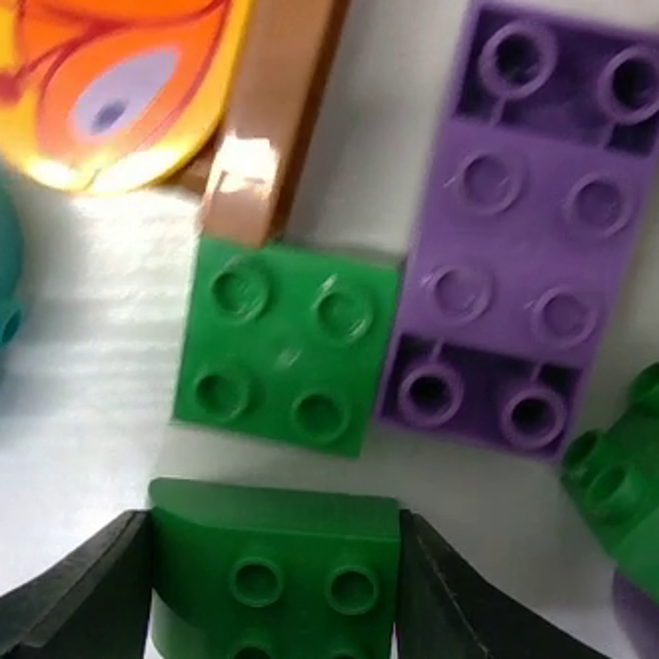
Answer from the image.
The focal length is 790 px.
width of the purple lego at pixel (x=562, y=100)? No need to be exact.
0.03 m
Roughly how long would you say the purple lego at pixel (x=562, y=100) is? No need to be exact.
0.06 m
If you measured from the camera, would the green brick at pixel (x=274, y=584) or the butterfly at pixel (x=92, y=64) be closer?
The butterfly
